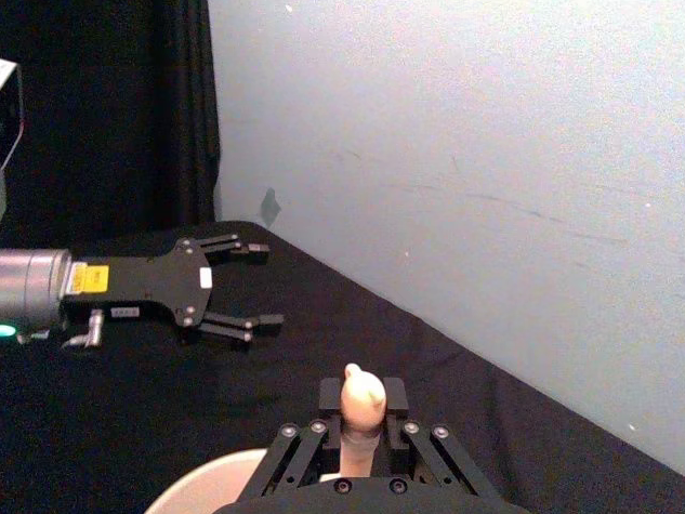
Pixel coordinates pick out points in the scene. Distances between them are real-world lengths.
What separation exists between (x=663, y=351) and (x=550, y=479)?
5.68 inches

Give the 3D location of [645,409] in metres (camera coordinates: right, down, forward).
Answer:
(0.268, 0.135, 0.374)

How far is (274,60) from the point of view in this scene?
2.246 ft

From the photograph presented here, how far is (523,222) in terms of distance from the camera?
425 mm

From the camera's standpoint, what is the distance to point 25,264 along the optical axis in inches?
10.87

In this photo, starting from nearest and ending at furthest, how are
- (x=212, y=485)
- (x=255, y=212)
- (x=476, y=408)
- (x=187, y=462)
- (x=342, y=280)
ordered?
(x=212, y=485) → (x=187, y=462) → (x=476, y=408) → (x=342, y=280) → (x=255, y=212)

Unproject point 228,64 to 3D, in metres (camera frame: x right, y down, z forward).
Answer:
(-0.214, -0.363, 0.798)

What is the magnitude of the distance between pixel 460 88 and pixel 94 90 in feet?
2.228

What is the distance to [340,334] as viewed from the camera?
1.651ft

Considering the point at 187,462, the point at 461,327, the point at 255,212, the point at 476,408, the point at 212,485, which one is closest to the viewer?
the point at 212,485

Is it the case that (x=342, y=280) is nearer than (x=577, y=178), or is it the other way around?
(x=577, y=178)

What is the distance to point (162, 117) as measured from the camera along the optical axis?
861mm

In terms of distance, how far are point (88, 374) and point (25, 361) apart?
71mm

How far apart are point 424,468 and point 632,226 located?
0.331 meters

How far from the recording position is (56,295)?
0.909 feet

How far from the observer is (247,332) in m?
0.304

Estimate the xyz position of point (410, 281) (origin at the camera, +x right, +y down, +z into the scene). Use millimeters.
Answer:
(89, 32, 558)

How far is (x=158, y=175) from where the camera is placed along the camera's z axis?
2.960ft

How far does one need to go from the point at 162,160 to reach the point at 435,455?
911 mm

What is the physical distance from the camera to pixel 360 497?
9.5 centimetres

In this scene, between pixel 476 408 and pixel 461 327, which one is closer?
pixel 476 408

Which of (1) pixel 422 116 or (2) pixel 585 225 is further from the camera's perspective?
(1) pixel 422 116

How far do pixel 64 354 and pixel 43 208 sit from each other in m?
0.484
